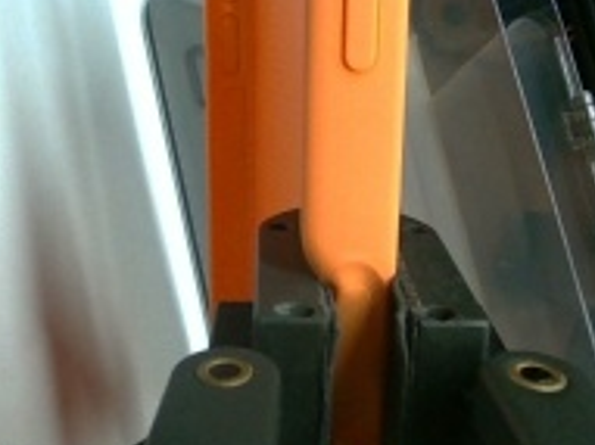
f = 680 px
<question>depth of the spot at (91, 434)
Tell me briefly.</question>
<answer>In this image, the depth of the spot at (91, 434) is roughly 147 millimetres.</answer>
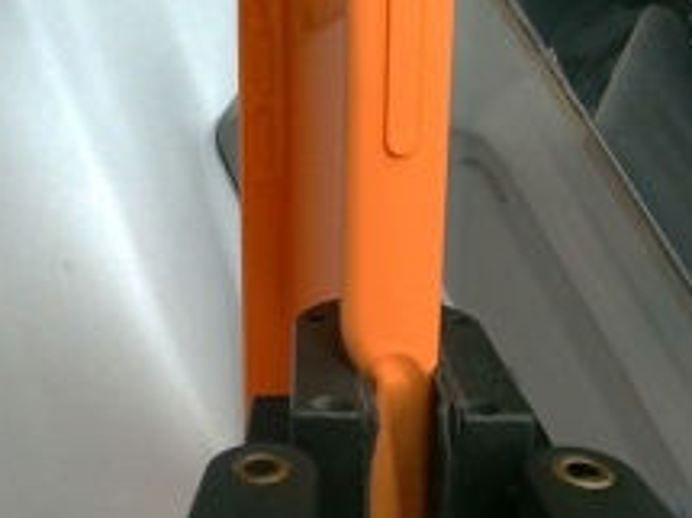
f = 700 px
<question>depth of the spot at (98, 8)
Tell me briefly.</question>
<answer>In this image, the depth of the spot at (98, 8) is roughly 218 millimetres.</answer>
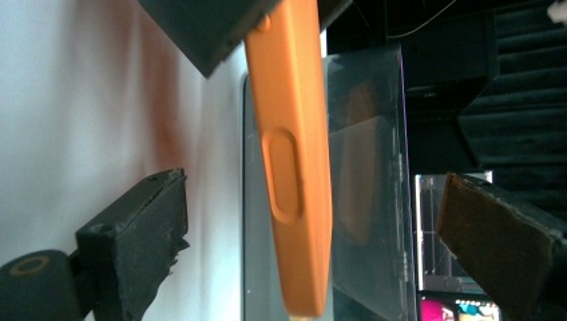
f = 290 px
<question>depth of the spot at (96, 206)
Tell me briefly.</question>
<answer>In this image, the depth of the spot at (96, 206) is roughly 95 millimetres.</answer>
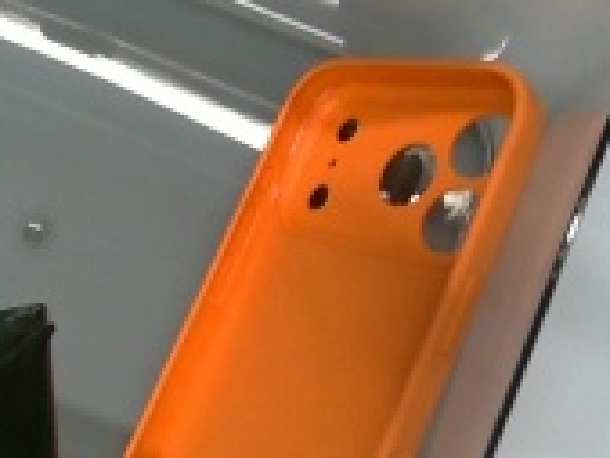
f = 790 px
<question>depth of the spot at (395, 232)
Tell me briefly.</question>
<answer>In this image, the depth of the spot at (395, 232) is roughly 189 millimetres.</answer>
